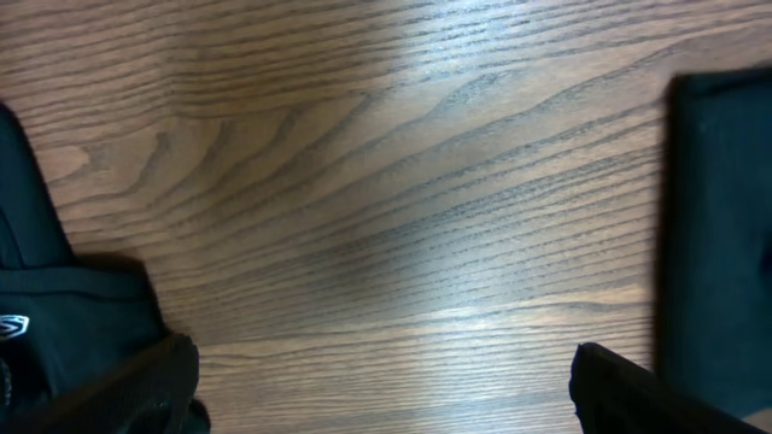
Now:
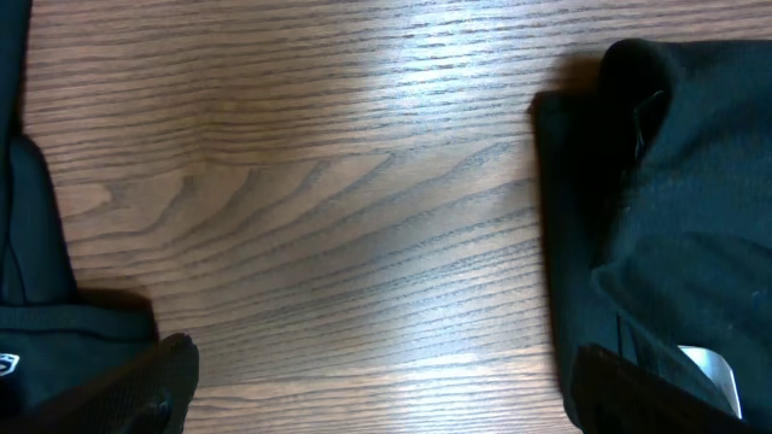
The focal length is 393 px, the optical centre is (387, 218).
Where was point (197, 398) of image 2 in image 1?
[201, 359]
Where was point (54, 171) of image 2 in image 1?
[31, 135]
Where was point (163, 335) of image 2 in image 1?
[160, 296]
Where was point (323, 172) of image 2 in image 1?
[297, 121]
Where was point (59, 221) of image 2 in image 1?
[45, 186]
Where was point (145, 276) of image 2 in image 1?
[134, 238]
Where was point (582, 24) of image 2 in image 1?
out of view
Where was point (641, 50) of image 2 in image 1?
out of view
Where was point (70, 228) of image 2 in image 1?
[57, 192]
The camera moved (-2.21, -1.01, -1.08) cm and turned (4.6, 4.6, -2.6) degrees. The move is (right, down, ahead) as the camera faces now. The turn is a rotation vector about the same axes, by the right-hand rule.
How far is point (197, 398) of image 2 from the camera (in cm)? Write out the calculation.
In image 1: (201, 359)
Lens distortion: small
Corrected for the turn = (201, 359) rotated by (-4.6, -4.6, 2.6) degrees = (146, 393)
Shift in x = 146 - 197 = -51 px
Pixels from centre = 146 - 387 = -241 px
Depth = (focal length · move right - pixels from centre · move ahead) / shift = (393 · (-2.21) - (-241) · (-1.08)) / (-51) = (-868.53 - 260.28) / (-51) = -1128.81 / (-51) = 22.1 cm
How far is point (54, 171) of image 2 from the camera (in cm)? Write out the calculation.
In image 1: (31, 135)
Lens distortion: small
Corrected for the turn = (31, 135) rotated by (-4.6, -4.6, 2.6) degrees = (-21, 144)
Shift in x = -21 - 54 = -75 px
Pixels from centre = -21 - 387 = -408 px
Depth = (focal length · move right - pixels from centre · move ahead) / shift = (393 · (-2.21) - (-408) · (-1.08)) / (-75) = (-868.53 - 440.64) / (-75) = -1309.17 / (-75) = 17.5 cm
